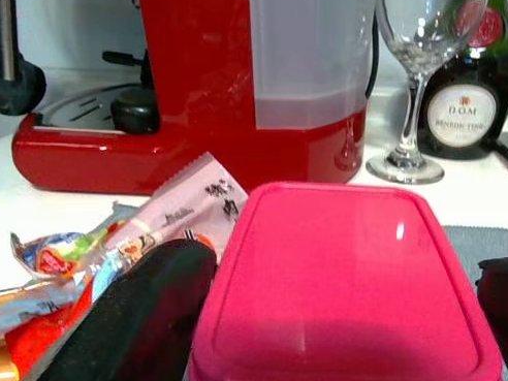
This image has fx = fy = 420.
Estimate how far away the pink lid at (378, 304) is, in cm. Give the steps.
Actual size: about 5.6 cm
Opposite edges: (207, 298), (480, 309)
Size in the image = sqrt((480 - 207)^2 + (309 - 298)^2) = 273 px
Depth = focal length * actual size / size in the image = 420 * 5.6 / 273 = 8.6 cm
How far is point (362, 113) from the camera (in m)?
0.314
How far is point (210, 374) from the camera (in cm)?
7.1
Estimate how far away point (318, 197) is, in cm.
12.9
